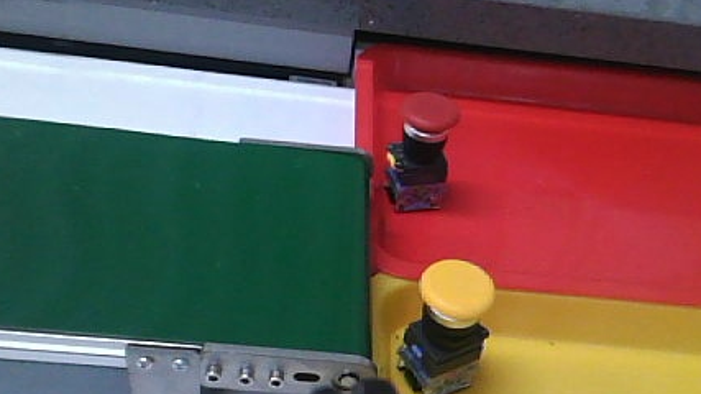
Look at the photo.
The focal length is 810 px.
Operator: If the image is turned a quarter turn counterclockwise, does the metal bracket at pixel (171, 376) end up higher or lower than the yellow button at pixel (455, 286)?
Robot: Lower
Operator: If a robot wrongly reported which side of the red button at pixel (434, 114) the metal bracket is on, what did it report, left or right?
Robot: Right
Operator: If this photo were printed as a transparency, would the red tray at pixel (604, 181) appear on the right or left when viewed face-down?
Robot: Left
